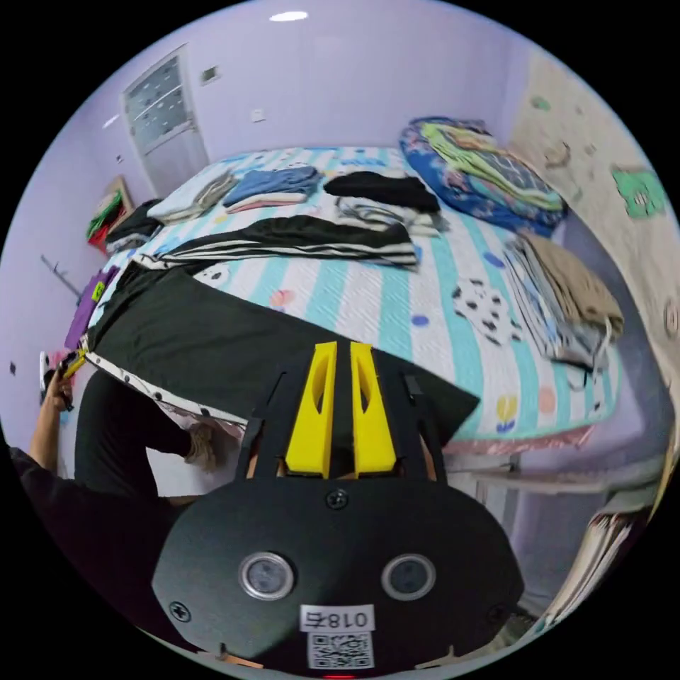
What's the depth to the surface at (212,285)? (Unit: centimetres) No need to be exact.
45

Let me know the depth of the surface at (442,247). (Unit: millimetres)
498

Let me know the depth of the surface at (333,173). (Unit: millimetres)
741

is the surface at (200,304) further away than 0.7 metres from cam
no

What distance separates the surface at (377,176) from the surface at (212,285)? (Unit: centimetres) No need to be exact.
65

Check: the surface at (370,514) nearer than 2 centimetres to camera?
no

